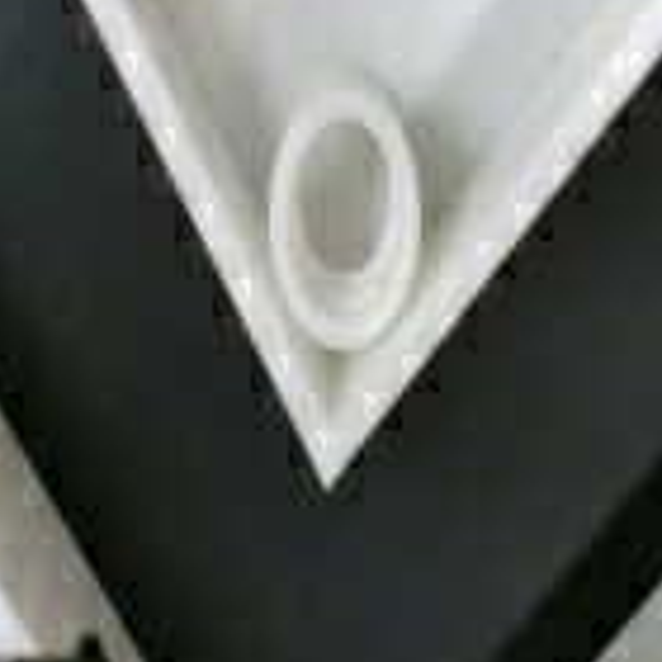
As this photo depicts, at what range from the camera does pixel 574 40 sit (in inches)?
7.14

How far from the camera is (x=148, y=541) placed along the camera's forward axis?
0.678ft

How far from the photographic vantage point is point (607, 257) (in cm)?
19.2

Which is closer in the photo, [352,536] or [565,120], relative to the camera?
[565,120]

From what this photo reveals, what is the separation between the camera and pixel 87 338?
0.197 m

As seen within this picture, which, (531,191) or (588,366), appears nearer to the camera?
(531,191)

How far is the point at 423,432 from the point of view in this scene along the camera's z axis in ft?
0.657

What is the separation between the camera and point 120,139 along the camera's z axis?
18.8 cm

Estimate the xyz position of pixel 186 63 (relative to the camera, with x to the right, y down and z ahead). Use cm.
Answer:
(-3.5, -3.7, 18.4)

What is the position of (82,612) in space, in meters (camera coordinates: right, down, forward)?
(-0.059, 0.038, 0.184)

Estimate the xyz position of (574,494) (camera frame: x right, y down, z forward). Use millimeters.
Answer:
(67, 25, 203)

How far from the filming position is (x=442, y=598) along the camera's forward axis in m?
0.209

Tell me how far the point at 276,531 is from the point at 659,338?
10.7 cm

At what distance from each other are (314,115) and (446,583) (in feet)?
0.292

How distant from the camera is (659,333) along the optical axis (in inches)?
7.67

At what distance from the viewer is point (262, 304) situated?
0.545ft

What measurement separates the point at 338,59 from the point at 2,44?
80 mm

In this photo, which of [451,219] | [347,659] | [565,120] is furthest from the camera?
[347,659]

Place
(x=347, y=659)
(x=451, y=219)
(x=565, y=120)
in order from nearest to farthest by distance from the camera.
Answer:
(x=565, y=120)
(x=451, y=219)
(x=347, y=659)

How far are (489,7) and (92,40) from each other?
3.81 inches

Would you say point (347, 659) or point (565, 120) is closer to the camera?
point (565, 120)

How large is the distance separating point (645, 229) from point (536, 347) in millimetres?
33
